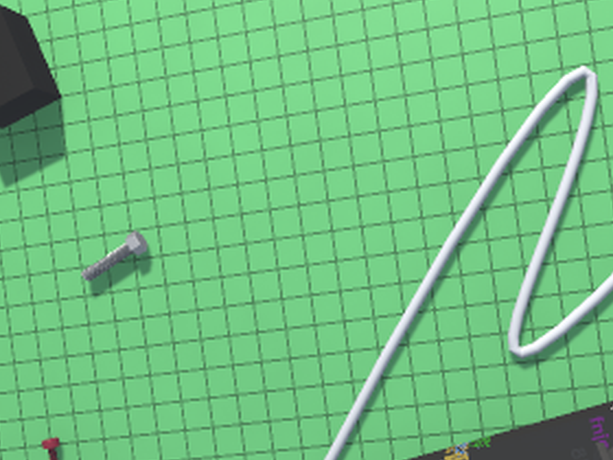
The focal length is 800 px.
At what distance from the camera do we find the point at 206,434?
37.1 cm

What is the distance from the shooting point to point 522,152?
33.9 centimetres

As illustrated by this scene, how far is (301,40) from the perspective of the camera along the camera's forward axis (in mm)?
365

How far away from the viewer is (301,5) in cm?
36.5

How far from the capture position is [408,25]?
0.353m
